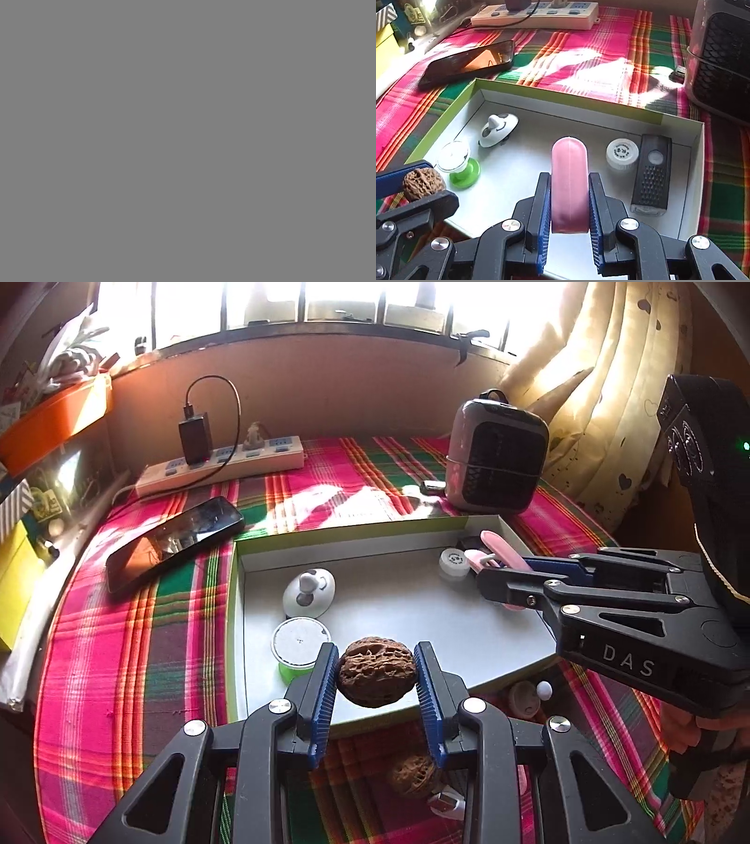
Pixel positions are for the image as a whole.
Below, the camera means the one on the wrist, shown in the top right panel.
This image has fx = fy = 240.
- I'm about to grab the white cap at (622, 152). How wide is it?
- 2.7 centimeters
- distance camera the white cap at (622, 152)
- 18.5 centimeters
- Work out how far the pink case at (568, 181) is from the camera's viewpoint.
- 10.7 centimeters
